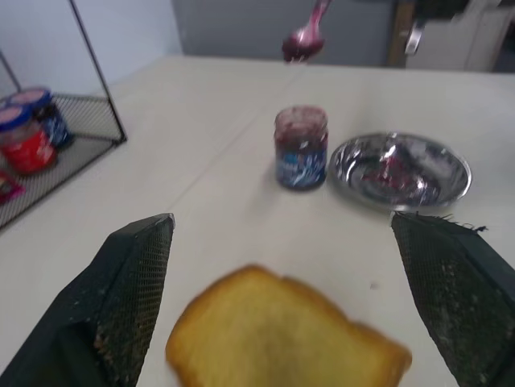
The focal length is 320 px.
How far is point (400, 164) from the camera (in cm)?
35.9
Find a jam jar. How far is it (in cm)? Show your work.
Position in the image: (301, 125)
Edges: (301, 106), (301, 189)
Size in pixels = 189 − 106 = 83 px
True size ≈ 8.7 cm
Depth = focal length × true size / size in pixels = 320 × 8.7 / 83 = 33.5 cm
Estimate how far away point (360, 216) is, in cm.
31.7
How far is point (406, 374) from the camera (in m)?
0.204
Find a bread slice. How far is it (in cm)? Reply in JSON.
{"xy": [260, 330], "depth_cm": 21.4}
